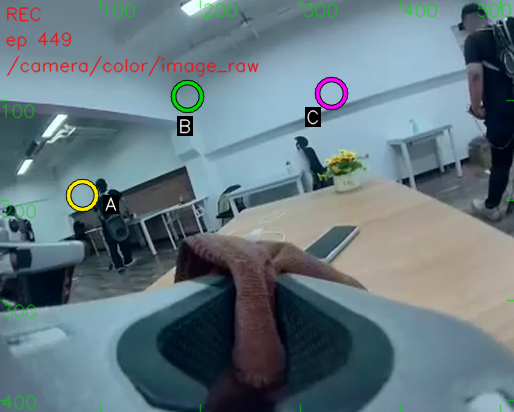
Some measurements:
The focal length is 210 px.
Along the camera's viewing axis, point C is 2.63 meters out.
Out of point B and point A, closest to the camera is point B.
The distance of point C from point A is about 6.47 meters.
